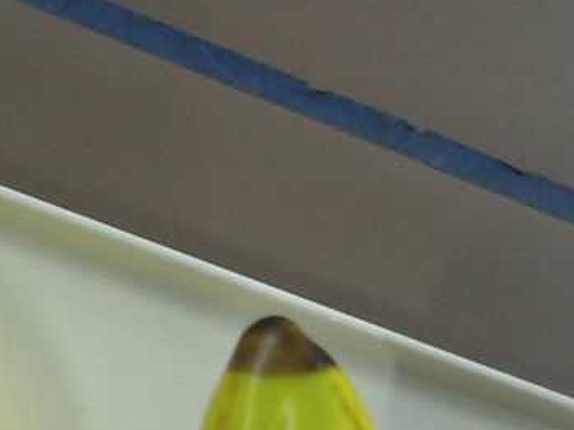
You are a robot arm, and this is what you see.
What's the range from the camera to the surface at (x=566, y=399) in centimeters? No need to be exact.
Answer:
Roughly 21 cm.
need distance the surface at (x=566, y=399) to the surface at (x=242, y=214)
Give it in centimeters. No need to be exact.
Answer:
Roughly 10 cm.
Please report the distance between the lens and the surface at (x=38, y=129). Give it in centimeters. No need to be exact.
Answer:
Roughly 20 cm.
